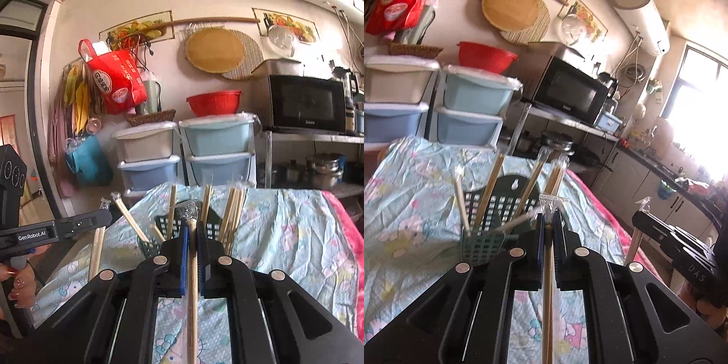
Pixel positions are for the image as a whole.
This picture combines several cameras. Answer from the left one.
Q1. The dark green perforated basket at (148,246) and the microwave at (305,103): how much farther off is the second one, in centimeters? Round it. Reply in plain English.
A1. Roughly 26 centimeters farther from the camera.

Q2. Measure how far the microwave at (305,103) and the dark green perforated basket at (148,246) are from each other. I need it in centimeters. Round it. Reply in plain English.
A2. Roughly 81 centimeters in a straight line.

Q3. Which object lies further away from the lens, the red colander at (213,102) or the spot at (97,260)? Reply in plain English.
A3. the red colander at (213,102)

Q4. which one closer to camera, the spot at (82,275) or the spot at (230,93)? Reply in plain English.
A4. The spot at (82,275).

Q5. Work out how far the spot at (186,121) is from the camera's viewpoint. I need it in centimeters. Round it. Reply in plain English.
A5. The camera is 74 centimeters from the spot at (186,121).

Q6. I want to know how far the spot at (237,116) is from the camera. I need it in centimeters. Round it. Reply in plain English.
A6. Maybe 68 centimeters.

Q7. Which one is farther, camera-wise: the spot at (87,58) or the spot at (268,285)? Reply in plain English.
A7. It would be the spot at (87,58).

